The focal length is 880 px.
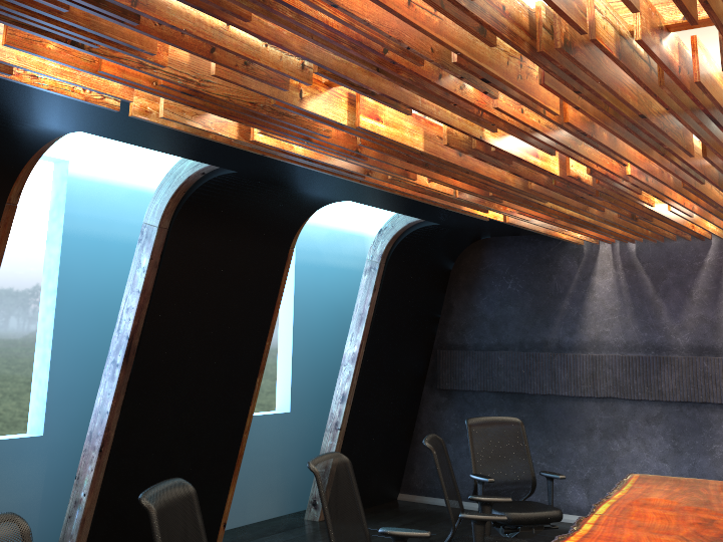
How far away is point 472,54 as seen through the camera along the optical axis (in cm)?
334

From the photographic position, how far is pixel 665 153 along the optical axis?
5.08m

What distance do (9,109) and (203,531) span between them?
95.8 inches

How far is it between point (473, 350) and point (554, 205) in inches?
144

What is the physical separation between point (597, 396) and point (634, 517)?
165 inches

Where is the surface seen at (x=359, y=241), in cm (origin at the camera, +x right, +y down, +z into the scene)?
(-3, -39, 1141)

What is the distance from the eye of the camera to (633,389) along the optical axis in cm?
966

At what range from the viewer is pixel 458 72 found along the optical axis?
3.56 metres

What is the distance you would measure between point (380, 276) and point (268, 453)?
86.7 inches

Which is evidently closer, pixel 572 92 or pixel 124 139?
pixel 572 92

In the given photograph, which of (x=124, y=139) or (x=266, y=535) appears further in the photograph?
(x=266, y=535)

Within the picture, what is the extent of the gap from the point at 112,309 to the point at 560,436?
5.08 meters

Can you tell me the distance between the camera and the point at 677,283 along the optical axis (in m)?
9.49

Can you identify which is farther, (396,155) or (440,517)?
(440,517)

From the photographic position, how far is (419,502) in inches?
429

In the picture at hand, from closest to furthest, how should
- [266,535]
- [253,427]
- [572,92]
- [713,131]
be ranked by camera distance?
1. [572,92]
2. [713,131]
3. [266,535]
4. [253,427]

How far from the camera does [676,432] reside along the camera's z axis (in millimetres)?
9433

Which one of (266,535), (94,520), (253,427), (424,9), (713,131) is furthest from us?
(253,427)

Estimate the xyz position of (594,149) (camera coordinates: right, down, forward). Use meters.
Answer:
(1.41, -0.74, 5.32)

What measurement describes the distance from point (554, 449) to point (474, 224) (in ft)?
8.86

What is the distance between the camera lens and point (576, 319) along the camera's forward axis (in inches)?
395

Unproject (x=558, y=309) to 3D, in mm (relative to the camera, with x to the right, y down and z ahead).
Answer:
(2214, 417, 10159)

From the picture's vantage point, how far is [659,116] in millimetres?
4441
